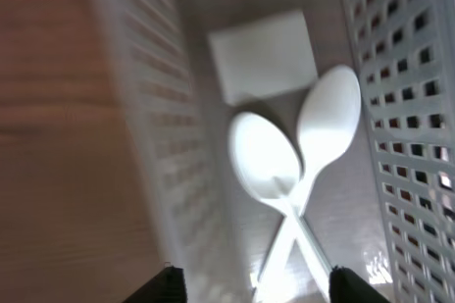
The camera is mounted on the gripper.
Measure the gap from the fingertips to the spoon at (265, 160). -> About 119 millimeters from the spoon at (265, 160).
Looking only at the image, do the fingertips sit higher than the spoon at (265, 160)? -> No.
